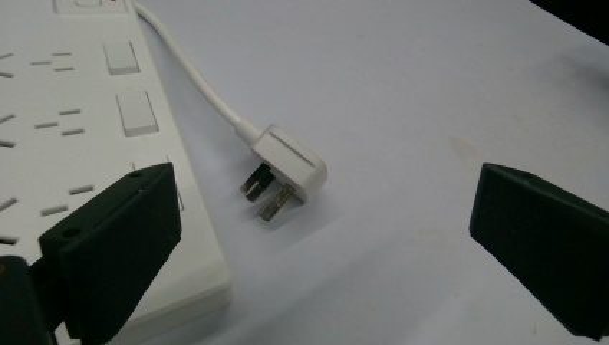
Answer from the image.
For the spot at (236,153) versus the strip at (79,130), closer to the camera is the strip at (79,130).
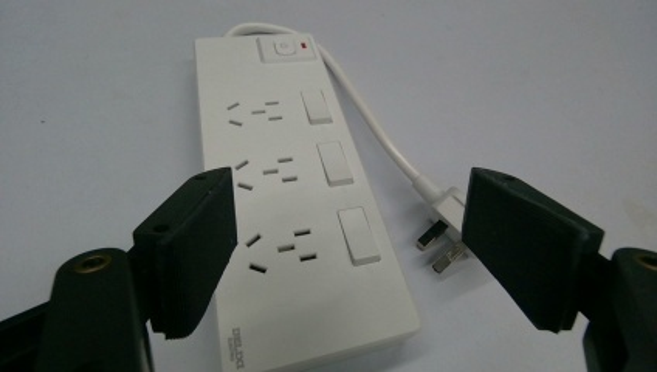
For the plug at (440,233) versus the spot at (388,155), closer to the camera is the plug at (440,233).
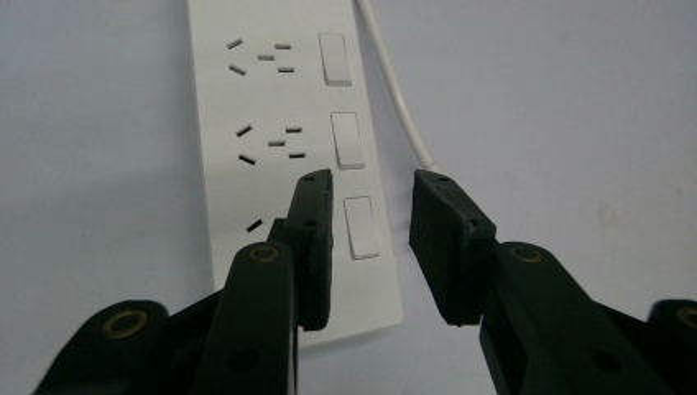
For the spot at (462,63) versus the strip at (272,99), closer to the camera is the strip at (272,99).
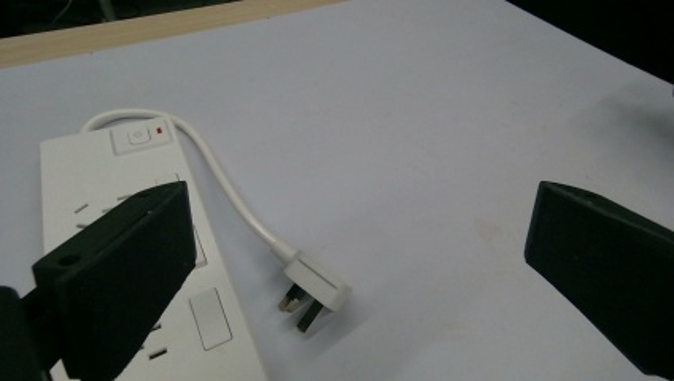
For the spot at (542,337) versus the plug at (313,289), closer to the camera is the plug at (313,289).
